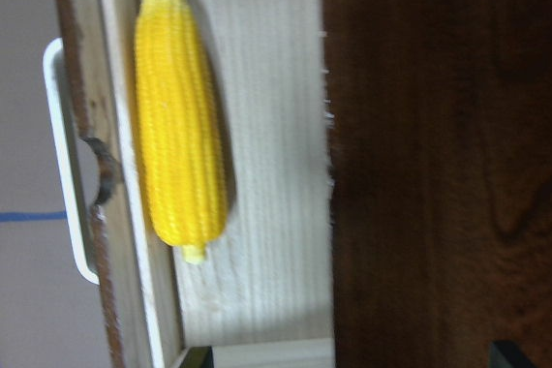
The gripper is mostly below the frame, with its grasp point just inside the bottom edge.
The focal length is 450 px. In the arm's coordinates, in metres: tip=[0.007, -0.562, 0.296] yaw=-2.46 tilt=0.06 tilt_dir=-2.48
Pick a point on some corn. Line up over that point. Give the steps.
Corn: at (179, 137)
Where the gripper would land: (325, 273)
Error right in the image ~ -0.086 m
Error up in the image ~ 0.080 m
Image right, in the arm's axes = (cos(yaw), sin(yaw)) = (cos(-2.46), sin(-2.46)) = (-0.777, -0.630)
Image up, in the arm's axes = (-sin(yaw), cos(yaw)) = (0.630, -0.777)
Move = error right * image right + error up * image up = -0.086 * (-0.777, -0.630) + 0.080 * (0.630, -0.777) = (0.117, -0.008) m
Goal = tip + move = (0.007, -0.562) + (0.117, -0.008) = (0.124, -0.570) m
Distance to move = sqrt(0.117**2 + (-0.008)**2) = 0.117 m
Lined up before the move (within 0.02 m)? 0.117 >= 0.02, so no
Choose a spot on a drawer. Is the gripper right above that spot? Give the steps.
Drawer: at (257, 301)
Where the gripper would land: (325, 273)
Error right in the image ~ -0.045 m
Error up in the image ~ -0.035 m
Image right, in the arm's axes = (cos(yaw), sin(yaw)) = (cos(-2.46), sin(-2.46)) = (-0.777, -0.630)
Image up, in the arm's axes = (-sin(yaw), cos(yaw)) = (0.630, -0.777)
Move = error right * image right + error up * image up = -0.045 * (-0.777, -0.630) + (-0.035) * (0.630, -0.777) = (0.013, 0.056) m
Goal = tip + move = (0.007, -0.562) + (0.013, 0.056) = (0.020, -0.506) m
Distance to move = sqrt(0.013**2 + 0.056**2) = 0.057 m
Lined up (within 0.02 m)? 0.057 >= 0.02, so no
